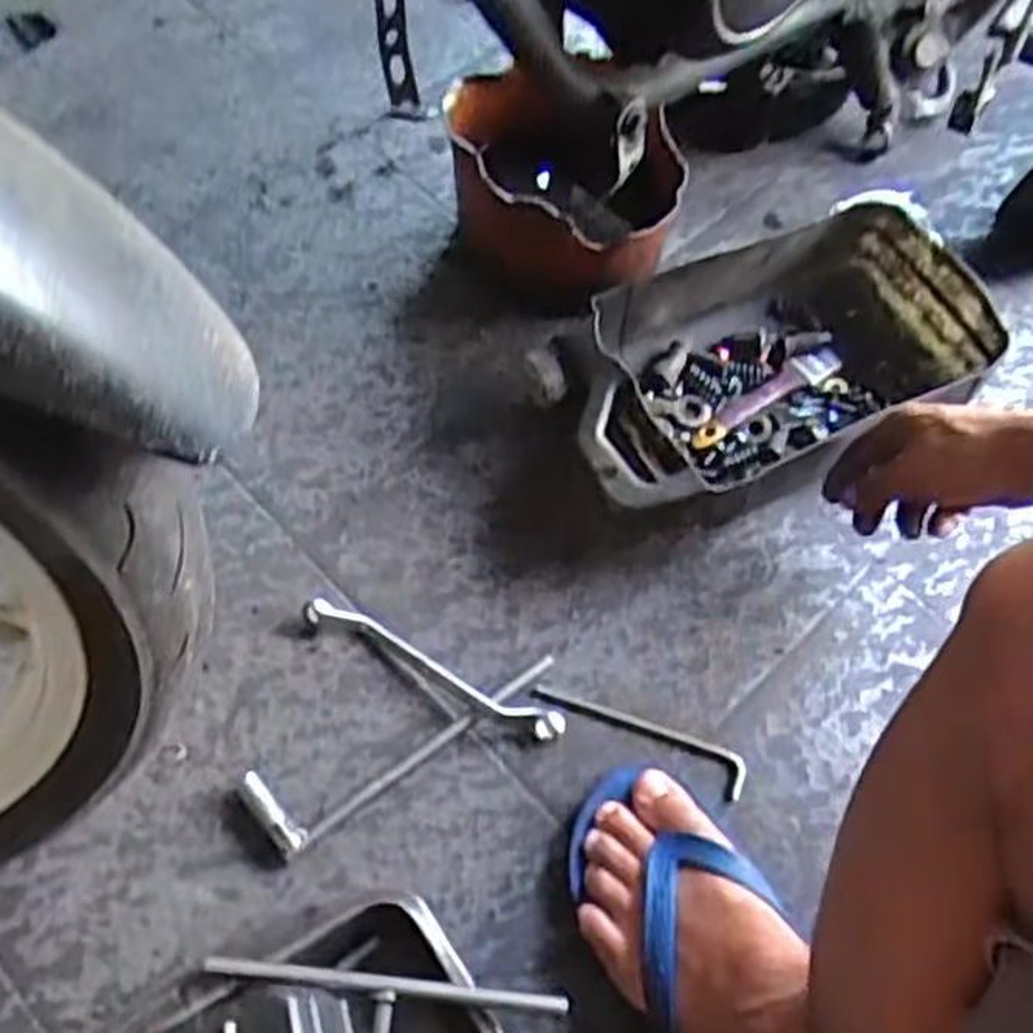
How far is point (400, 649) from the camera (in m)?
0.657
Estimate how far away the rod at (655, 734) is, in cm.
65.7
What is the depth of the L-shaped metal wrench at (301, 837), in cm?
64.9
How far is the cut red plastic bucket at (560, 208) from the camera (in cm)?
79.0
